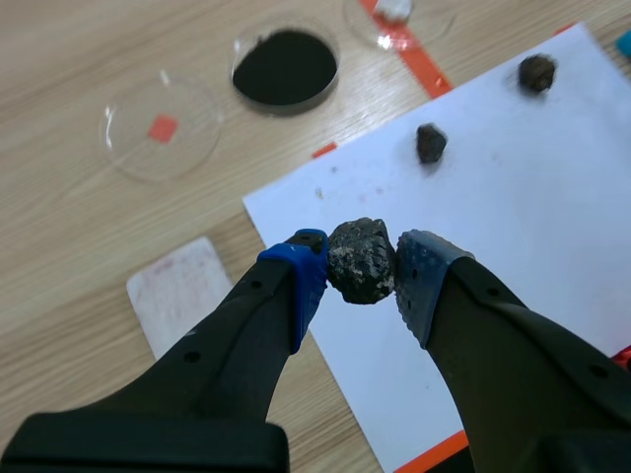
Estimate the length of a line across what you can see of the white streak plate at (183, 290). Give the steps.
Physical size ≈ 6.1 cm
Edge pixels: (138, 319), (226, 271)
Size in pixels = sqrt((226 - 138)^2 + (319 - 271)^2) = 100 px
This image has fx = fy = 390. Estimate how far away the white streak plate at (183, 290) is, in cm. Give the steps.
Distance from the camera = focal length * physical size / size in pixels = 390 * 6.1 / 100 = 23.8 cm
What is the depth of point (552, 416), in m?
0.07
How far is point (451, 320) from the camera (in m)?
0.11
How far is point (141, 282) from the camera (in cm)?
24.8
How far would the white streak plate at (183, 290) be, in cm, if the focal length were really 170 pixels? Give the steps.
Distance from the camera = focal length * physical size / size in pixels = 170 * 6.1 / 100 = 10.4 cm
